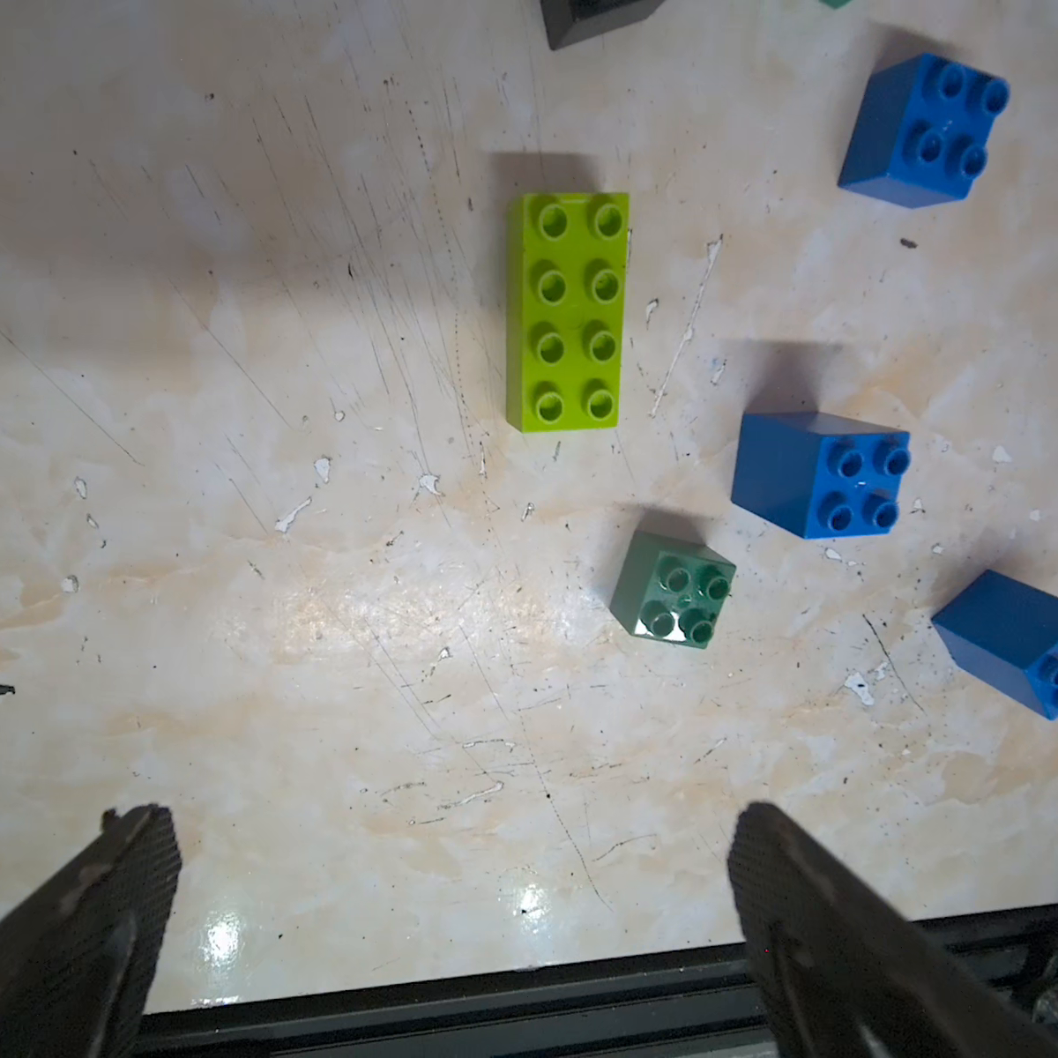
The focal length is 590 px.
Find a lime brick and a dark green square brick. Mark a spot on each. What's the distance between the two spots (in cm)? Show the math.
Lime brick: at (565, 229), depth ≈ 16.4 cm
Dark green square brick: at (677, 578), depth ≈ 20.6 cm
Offset across the image ≈ 10.6 cm
Depth offset = 20.6 - 16.4 = 4.2 cm
Total distance = √(offset across the image² + depth offset²) = √(10.6² + 4.2²) = 11.4 cm
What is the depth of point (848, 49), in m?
0.186
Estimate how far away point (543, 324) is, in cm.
17.4
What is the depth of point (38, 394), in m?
0.175
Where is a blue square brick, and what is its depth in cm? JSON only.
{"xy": [818, 472], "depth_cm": 18.2}
